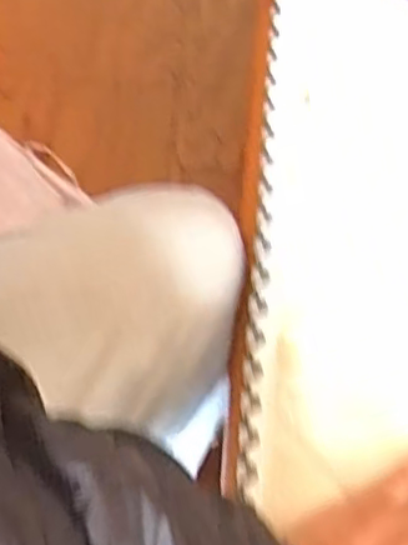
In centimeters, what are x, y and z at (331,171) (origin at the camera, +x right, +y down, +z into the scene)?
(8.5, -6.7, 48.9)

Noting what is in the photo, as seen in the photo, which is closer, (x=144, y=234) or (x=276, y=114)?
(x=144, y=234)

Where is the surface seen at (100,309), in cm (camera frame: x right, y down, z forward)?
(-5.8, 2.1, 42.5)

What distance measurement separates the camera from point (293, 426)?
1.432 ft

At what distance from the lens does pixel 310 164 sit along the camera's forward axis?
492 millimetres

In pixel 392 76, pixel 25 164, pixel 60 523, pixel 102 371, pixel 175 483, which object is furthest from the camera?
pixel 25 164

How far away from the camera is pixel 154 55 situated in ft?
3.57

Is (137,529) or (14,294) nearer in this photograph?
(137,529)

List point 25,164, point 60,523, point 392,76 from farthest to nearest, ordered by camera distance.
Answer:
point 25,164 → point 392,76 → point 60,523

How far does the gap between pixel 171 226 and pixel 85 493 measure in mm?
226

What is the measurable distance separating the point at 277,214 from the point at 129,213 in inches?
3.84

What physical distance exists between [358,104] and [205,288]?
0.17 metres

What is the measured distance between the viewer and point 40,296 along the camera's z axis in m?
0.42

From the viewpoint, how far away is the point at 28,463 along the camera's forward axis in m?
0.26

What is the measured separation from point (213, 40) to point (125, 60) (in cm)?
13.8

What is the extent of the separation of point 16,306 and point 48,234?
5.8 cm

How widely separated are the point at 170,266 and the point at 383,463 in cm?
17.0

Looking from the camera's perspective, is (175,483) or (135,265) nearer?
(175,483)

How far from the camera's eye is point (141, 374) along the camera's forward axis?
1.409 ft

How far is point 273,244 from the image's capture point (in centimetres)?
48.0

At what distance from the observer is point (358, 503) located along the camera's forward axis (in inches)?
16.05

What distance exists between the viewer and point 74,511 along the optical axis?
251 millimetres

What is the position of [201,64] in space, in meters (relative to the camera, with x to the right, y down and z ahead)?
(-0.002, -0.296, 1.064)
